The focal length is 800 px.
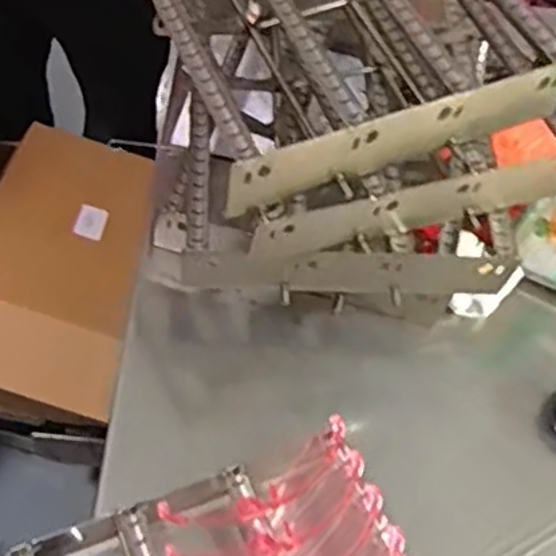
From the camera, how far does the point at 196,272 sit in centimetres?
60.9

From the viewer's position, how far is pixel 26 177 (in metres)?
0.95

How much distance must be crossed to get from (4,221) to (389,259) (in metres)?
0.49

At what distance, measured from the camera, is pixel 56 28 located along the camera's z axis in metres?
1.16

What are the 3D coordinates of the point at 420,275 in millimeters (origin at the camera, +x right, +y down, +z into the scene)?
(105, -3, 627)

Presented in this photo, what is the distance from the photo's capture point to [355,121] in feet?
1.66

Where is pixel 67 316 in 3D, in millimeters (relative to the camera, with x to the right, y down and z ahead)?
(-224, 41, 828)

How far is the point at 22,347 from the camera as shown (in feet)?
2.58

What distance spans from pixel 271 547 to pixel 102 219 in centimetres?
52.7

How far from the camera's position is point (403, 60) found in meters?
0.62

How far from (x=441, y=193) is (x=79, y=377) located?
0.41 meters

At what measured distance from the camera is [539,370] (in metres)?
0.71

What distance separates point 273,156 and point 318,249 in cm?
11.1

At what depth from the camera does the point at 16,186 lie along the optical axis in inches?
36.94

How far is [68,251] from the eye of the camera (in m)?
0.90

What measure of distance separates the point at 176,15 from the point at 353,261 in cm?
21.9

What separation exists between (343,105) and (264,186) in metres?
0.07

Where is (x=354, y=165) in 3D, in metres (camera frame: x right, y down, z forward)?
(0.049, -0.075, 0.535)
